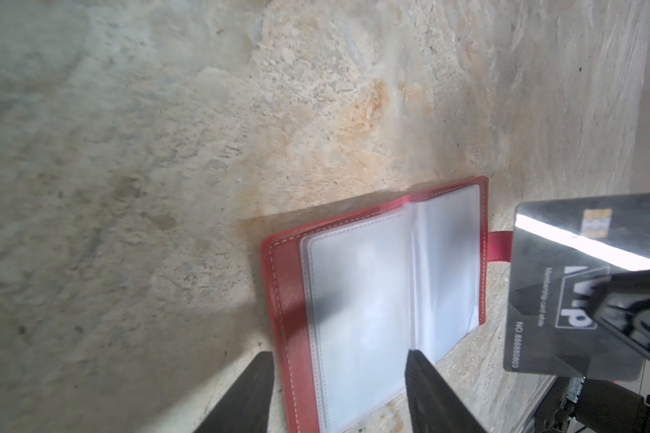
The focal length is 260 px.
The Euclidean distance from the gripper fingertips to the black card near <546, 289> is 4.6 inches.
